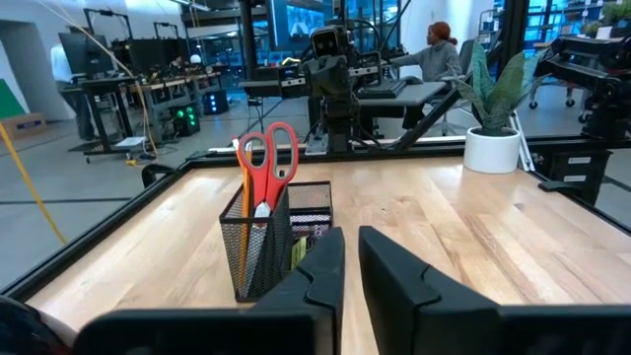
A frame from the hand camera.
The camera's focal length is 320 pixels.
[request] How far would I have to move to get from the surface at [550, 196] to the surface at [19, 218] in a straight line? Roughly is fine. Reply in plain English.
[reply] Somewhere around 3.4 m.
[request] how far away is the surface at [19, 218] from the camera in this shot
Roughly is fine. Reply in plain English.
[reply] The surface at [19, 218] sits about 2.5 m away.
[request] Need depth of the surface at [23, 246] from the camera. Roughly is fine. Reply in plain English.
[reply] Roughly 2.1 m from the viewpoint.
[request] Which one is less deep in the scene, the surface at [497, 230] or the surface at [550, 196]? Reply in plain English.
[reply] The surface at [497, 230] is nearer.
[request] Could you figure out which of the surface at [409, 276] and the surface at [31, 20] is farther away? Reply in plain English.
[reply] The surface at [31, 20].
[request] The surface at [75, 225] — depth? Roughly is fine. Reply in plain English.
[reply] Estimated at 2.3 m.
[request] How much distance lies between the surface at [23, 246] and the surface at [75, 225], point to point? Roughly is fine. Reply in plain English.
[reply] Around 0.3 m.
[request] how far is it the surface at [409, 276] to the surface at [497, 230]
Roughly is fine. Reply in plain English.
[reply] They're about 0.4 m apart.
